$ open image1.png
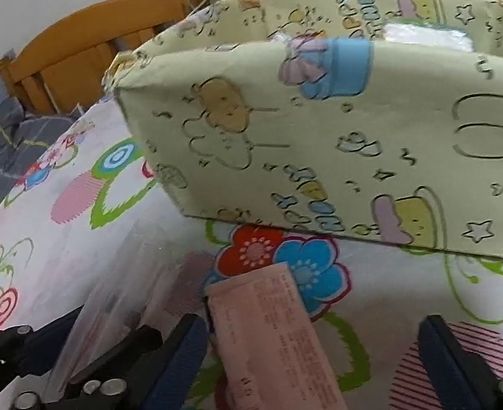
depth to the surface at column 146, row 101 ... 13 centimetres
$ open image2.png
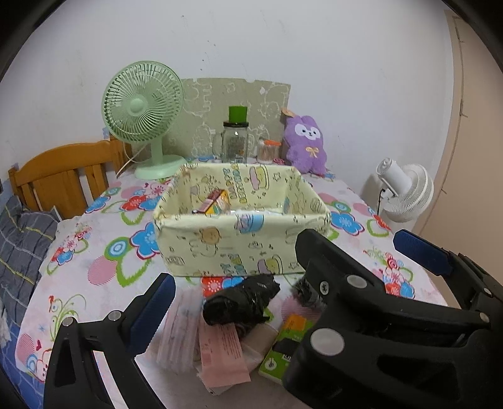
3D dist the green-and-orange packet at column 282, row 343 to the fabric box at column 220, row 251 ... 11 centimetres
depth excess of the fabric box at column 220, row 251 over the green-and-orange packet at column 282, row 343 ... 6 centimetres
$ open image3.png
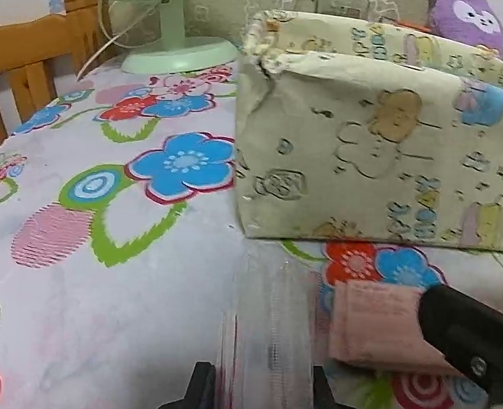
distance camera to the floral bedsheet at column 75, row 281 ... 17 centimetres
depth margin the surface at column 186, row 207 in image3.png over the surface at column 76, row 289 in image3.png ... 5 centimetres
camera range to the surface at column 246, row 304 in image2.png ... 15 centimetres
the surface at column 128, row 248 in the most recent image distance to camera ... 19 centimetres
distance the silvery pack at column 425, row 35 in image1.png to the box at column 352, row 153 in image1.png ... 10 centimetres
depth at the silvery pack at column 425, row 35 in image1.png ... 14 centimetres
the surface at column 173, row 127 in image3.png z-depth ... 30 centimetres
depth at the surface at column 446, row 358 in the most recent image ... 8 centimetres
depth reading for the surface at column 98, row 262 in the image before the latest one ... 22 centimetres
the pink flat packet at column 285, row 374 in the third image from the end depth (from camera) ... 11 centimetres
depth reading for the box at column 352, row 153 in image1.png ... 11 centimetres
